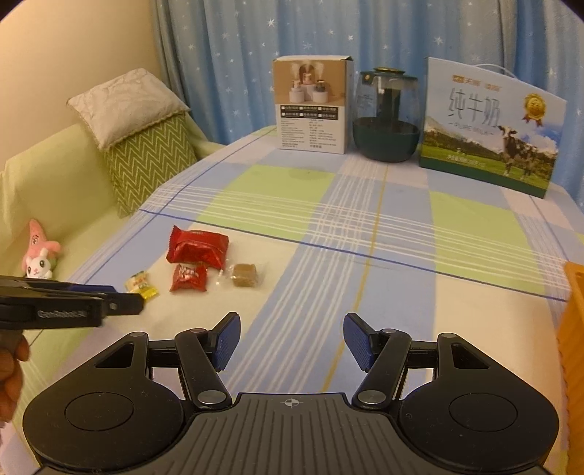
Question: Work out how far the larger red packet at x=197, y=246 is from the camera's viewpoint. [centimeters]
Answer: About 26.2 cm.

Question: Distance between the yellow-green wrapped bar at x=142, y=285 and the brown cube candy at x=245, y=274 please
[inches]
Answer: About 4.3 in.

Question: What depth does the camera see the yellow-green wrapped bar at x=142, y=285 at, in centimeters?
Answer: About 25.0 cm.

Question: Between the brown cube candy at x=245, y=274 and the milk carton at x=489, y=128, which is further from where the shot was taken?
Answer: The milk carton.

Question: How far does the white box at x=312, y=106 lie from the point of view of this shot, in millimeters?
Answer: About 444 mm.

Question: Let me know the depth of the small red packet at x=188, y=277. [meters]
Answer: About 0.248 m.

